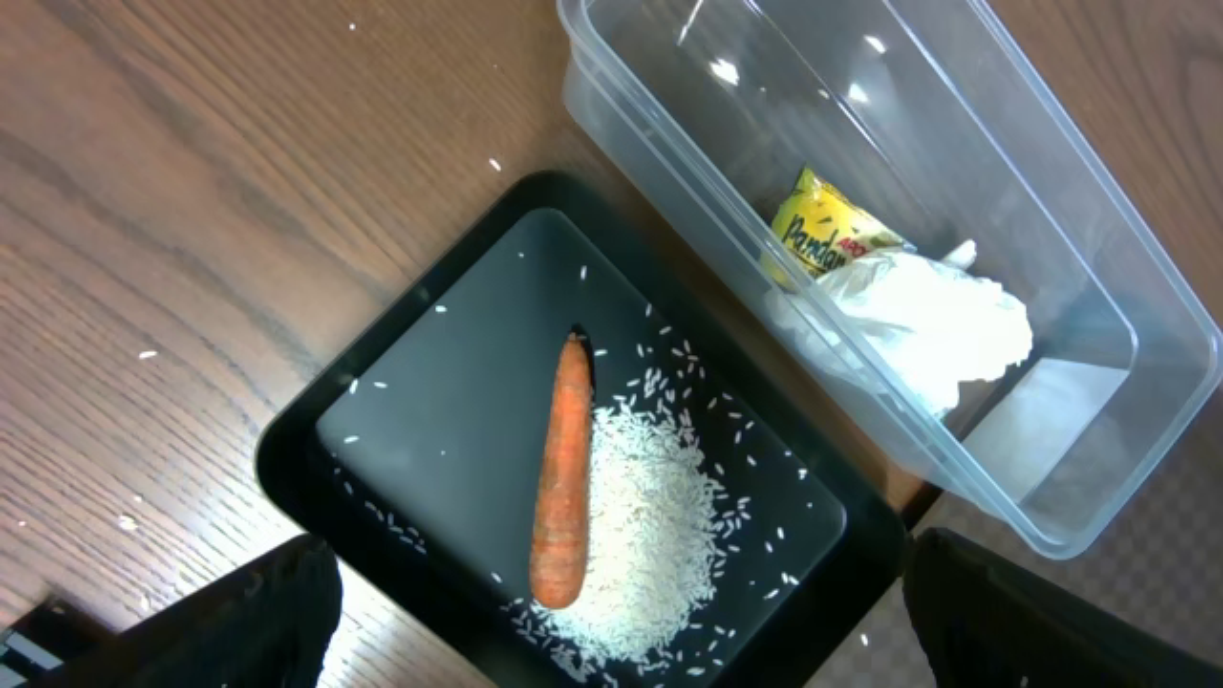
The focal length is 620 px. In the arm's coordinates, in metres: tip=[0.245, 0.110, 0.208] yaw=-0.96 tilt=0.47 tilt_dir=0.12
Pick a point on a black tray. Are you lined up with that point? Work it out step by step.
Black tray: at (396, 455)
Spot straight below the gripper: (511, 391)
Offset right in the image ≈ -0.055 m
Offset up in the image ≈ -0.030 m
Image right, in the arm's axes = (cos(yaw), sin(yaw)) = (cos(-0.96), sin(-0.96)) = (0.574, -0.819)
Image up, in the arm's axes = (-sin(yaw), cos(yaw)) = (0.819, 0.574)
Move = offset right × image right + offset up × image up = -0.055 × (0.574, -0.819) + (-0.030) × (0.819, 0.574) = (-0.056, 0.028) m
Target = tip + move = (0.245, 0.110) + (-0.056, 0.028) = (0.189, 0.138) m
Length of the move = √((-0.056)² + 0.028²) = 0.063 m
Lined up (within 0.02 m)? 0.063 ≥ 0.02, so no
